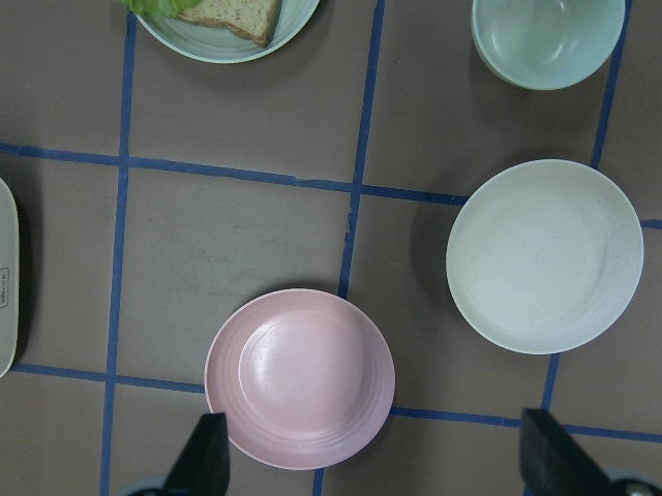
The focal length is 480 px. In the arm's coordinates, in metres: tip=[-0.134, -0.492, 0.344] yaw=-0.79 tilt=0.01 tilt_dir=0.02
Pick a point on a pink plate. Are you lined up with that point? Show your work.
Pink plate: pixel (300, 376)
Going straight down, the gripper lands at: (344, 269)
Offset right in the image ~ -0.052 m
Offset up in the image ~ -0.120 m
Image right, in the arm's axes = (cos(yaw), sin(yaw)) = (cos(-0.79), sin(-0.79)) = (0.704, -0.710)
Image up, in the arm's axes = (-sin(yaw), cos(yaw)) = (0.710, 0.704)
Move = offset right * image right + offset up * image up = -0.052 * (0.704, -0.710) + (-0.120) * (0.710, 0.704) = (-0.122, -0.048) m
New position = tip + move = (-0.134, -0.492) + (-0.122, -0.048) = (-0.256, -0.540) m
Distance to move = sqrt((-0.122)**2 + (-0.048)**2) = 0.131 m
Lined up (within 0.02 m)? 0.131 >= 0.02, so no
